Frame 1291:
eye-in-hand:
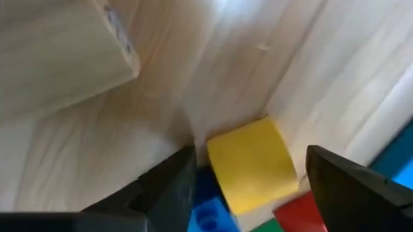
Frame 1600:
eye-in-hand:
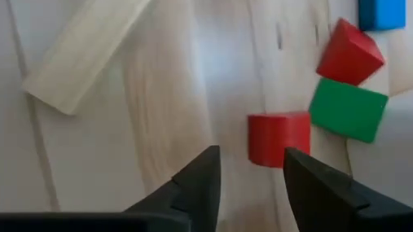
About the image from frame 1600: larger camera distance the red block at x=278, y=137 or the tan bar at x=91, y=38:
The red block.
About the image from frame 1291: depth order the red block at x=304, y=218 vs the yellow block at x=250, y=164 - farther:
The red block.
